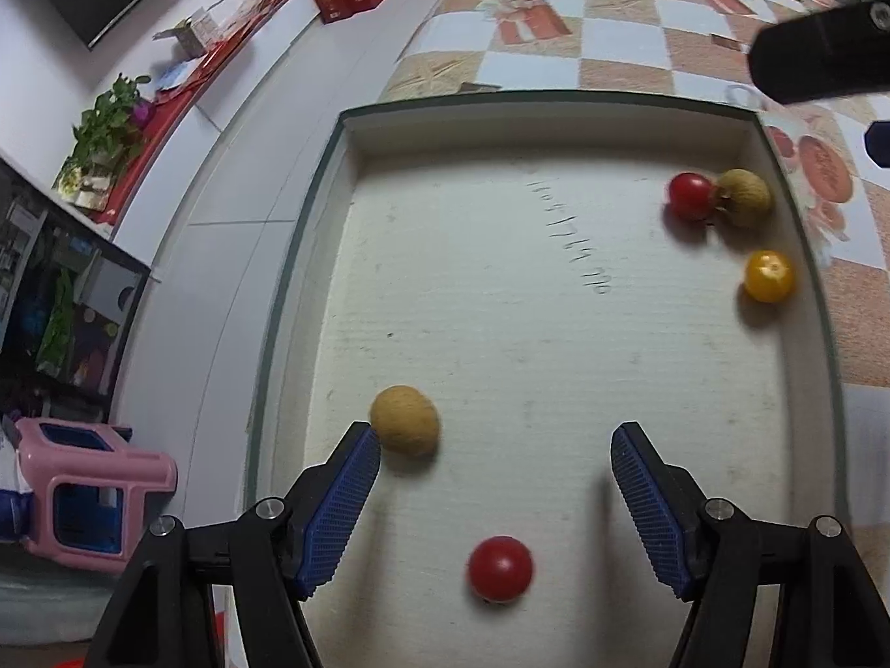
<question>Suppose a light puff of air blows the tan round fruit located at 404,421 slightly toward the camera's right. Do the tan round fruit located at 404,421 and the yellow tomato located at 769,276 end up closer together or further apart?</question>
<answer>Closer together.</answer>
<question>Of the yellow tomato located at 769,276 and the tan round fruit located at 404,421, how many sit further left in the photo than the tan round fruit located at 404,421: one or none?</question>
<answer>None.</answer>
